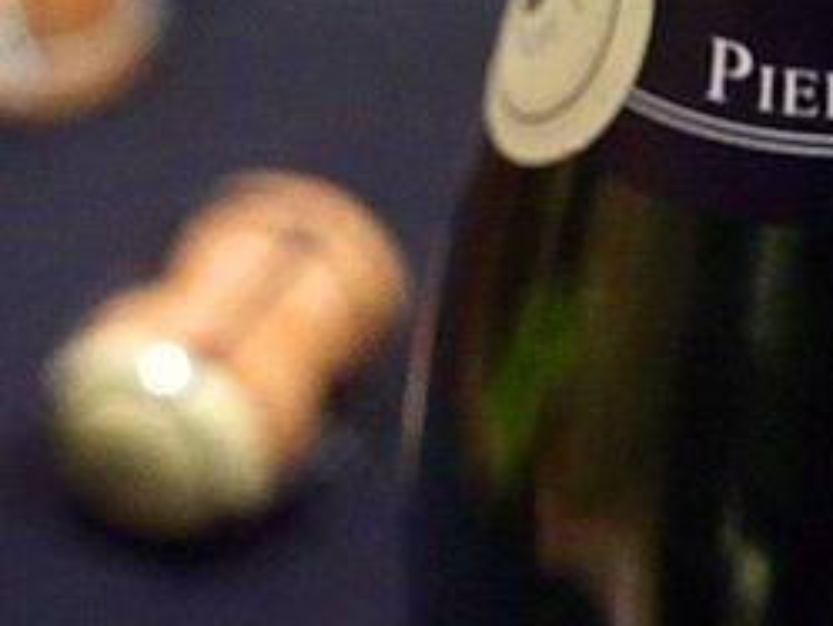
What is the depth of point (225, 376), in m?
0.801
